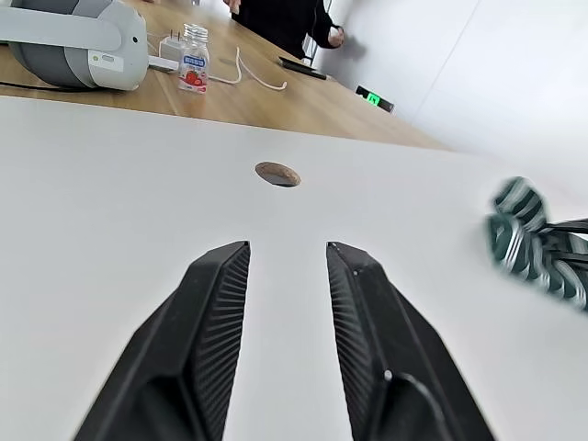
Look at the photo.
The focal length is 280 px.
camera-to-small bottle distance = 36 centimeters
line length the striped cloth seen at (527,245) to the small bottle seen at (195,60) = 46 centimeters
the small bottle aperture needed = 3 centimeters
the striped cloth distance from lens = 30 centimeters
